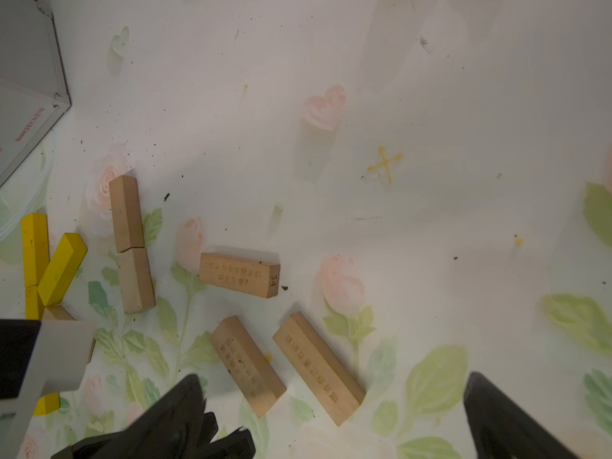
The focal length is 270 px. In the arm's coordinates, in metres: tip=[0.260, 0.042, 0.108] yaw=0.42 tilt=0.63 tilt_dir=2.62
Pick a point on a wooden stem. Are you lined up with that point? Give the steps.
Wooden stem: pixel (126, 212)
Going straight down, the gripper lands at: (391, 312)
Gap right in the image ≈ -0.276 m
Gap up in the image ≈ 0.073 m
Image right, in the arm's axes = (cos(yaw), sin(yaw)) = (cos(0.42), sin(0.42)) = (0.913, 0.408)
Image up, in the arm's axes = (-sin(yaw), cos(yaw)) = (-0.408, 0.913)
Move = gap right × image right + gap up × image up = -0.276 × (0.913, 0.408) + 0.073 × (-0.408, 0.913) = (-0.282, -0.046) m
Target = tip + move = (0.260, 0.042) + (-0.282, -0.046) = (-0.022, -0.004) m
Distance to move = √((-0.282)² + (-0.046)²) = 0.286 m
Lined up (within 0.02 m)? 0.286 ≥ 0.02, so no
